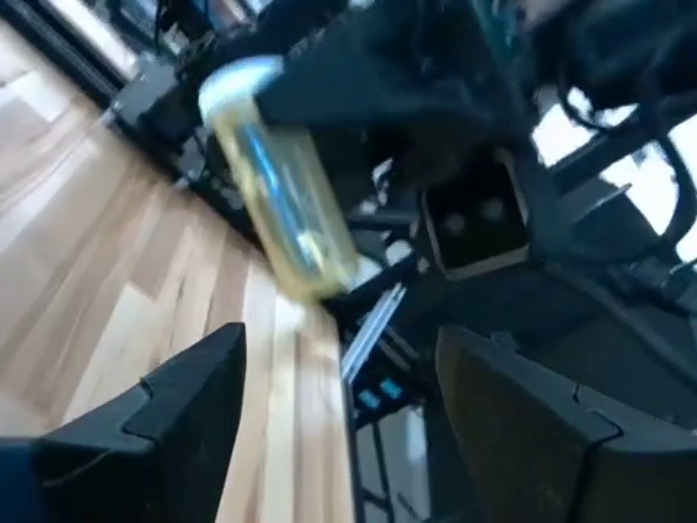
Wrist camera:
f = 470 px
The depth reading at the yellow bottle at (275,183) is 14.0 centimeters.
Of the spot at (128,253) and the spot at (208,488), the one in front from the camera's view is the spot at (208,488).
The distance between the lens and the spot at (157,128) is 52.1 centimeters.
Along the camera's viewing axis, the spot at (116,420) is 5.9 centimeters out.
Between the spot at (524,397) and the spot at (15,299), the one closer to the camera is the spot at (524,397).
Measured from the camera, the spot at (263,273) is 60.6 centimeters away.
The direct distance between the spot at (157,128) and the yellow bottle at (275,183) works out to 44.8 centimeters.
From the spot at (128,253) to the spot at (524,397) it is 40.8 centimeters.
